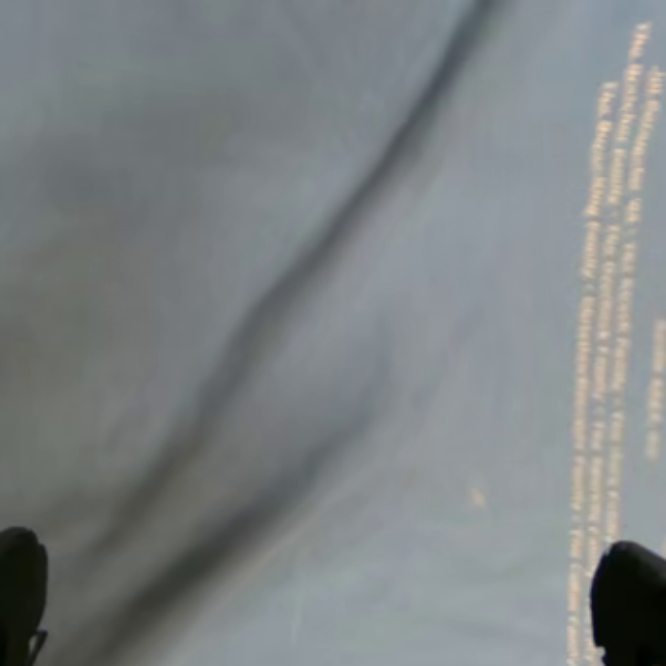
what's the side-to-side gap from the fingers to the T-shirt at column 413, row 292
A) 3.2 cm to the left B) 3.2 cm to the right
B
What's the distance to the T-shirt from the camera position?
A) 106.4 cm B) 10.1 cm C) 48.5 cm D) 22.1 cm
D
